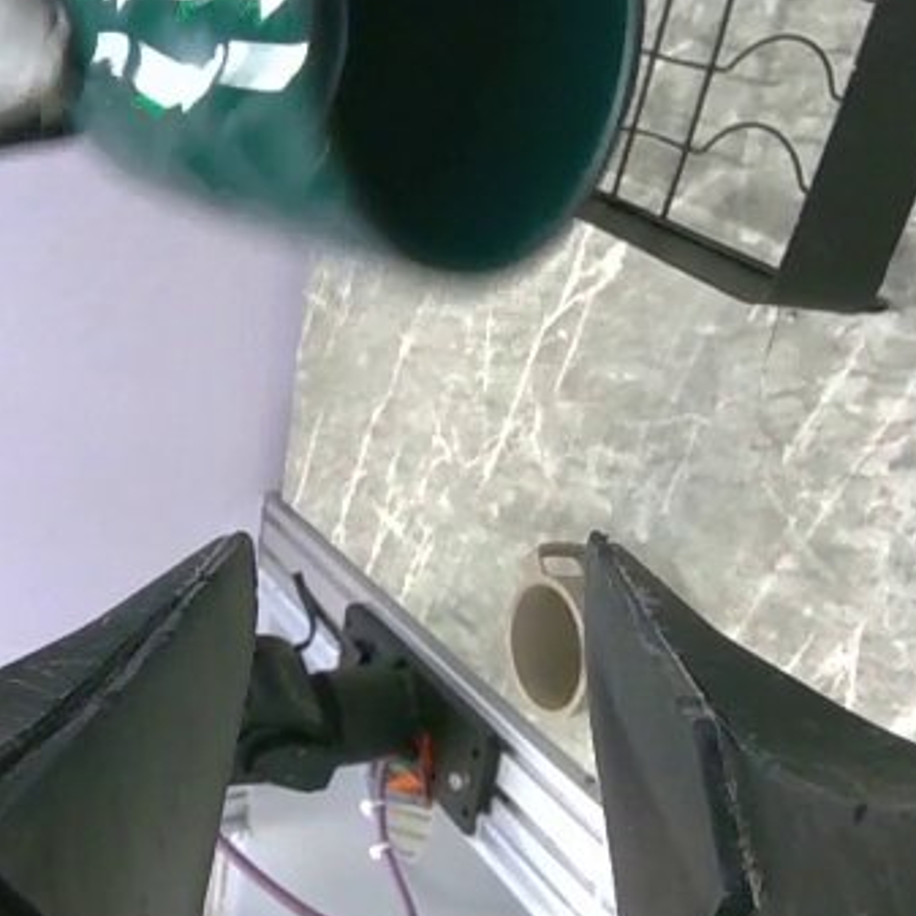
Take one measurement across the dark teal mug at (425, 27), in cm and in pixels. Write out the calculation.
Real span ≈ 10.5 cm
Edge pixels: (72, 27), (640, 27)
Span in pixels = 640 − 72 = 568 px
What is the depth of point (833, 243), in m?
0.354
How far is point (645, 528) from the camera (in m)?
0.522
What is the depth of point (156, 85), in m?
0.175
